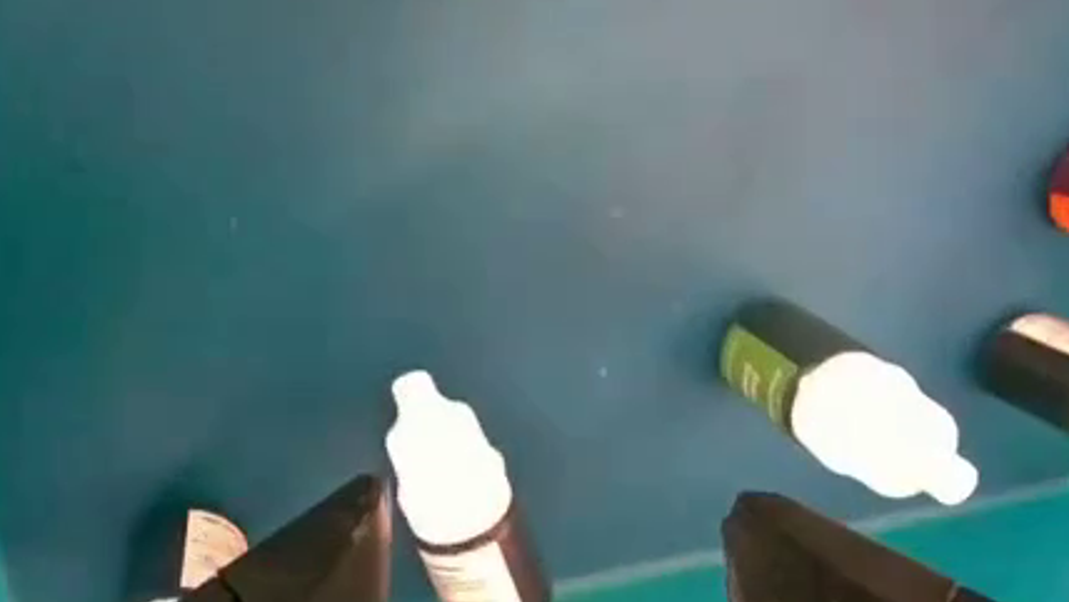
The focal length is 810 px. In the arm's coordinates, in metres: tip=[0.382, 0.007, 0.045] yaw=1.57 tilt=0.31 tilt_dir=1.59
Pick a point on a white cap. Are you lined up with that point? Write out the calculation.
White cap: at (458, 518)
Going straight down, the gripper lands at: (491, 422)
Offset right in the picture ~ -0.012 m
Offset up in the picture ~ -0.007 m
Picture right, in the arm's axes = (cos(yaw), sin(yaw)) = (cos(1.57), sin(1.57)) = (0.001, 1.000)
Picture up, in the arm's axes = (-sin(yaw), cos(yaw)) = (-1.000, 0.001)
Move = offset right * picture right + offset up * picture up = -0.012 * (0.001, 1.000) + (-0.007) * (-1.000, 0.001) = (0.007, -0.012) m
New position = tip + move = (0.382, 0.007) + (0.007, -0.012) = (0.389, -0.005) m
Distance to move = sqrt(0.007**2 + (-0.012)**2) = 0.014 m
Lined up (within 0.02 m)? 0.014 < 0.02, so yes
